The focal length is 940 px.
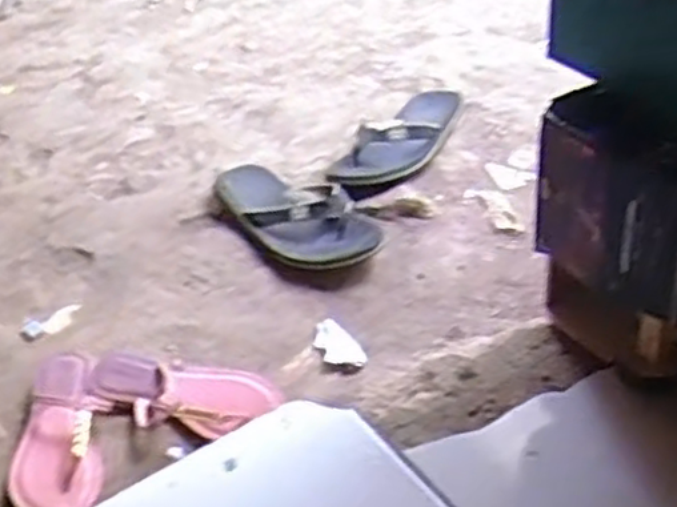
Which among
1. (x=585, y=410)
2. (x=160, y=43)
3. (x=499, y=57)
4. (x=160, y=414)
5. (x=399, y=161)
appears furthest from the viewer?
(x=160, y=43)

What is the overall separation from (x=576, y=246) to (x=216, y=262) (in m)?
0.53

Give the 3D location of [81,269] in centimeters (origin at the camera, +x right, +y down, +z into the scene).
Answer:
(-32.5, 2.0, 118.8)

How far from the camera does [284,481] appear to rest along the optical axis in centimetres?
80.4

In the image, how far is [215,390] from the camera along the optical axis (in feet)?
3.23

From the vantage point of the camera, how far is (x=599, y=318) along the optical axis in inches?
34.84

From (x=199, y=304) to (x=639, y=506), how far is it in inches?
22.13

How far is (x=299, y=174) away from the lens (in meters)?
1.26

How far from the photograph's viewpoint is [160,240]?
1.22m

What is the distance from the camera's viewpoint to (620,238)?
722mm

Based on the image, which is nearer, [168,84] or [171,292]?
[171,292]

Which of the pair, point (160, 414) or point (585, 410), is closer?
point (585, 410)

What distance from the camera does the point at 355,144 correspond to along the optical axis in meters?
1.24

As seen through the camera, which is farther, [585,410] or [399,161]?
[399,161]

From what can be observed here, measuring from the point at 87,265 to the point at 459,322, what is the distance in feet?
1.57

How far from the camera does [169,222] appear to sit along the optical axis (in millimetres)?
1246

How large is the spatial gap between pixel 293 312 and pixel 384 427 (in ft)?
0.88

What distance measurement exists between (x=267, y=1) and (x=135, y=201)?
2.025 feet

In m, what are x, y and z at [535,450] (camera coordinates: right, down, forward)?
(0.169, 0.169, 0.813)

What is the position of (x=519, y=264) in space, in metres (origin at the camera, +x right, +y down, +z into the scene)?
(0.213, 0.013, 1.120)

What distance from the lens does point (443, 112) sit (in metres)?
1.32

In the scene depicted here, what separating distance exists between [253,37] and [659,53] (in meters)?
1.06

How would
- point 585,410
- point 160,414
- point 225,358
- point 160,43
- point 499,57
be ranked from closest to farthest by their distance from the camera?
1. point 585,410
2. point 160,414
3. point 225,358
4. point 499,57
5. point 160,43
